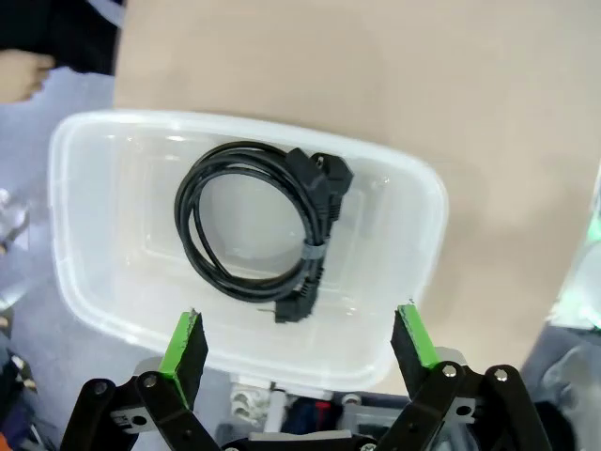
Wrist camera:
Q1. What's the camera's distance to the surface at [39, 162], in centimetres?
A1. 132.1

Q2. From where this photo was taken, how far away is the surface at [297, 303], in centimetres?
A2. 32.4

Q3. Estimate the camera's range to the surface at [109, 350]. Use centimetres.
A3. 164.3

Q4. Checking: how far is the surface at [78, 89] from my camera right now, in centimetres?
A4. 119.6

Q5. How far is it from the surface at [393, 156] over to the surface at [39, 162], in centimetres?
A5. 176.8

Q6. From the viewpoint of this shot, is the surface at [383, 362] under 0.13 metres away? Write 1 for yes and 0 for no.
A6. 0

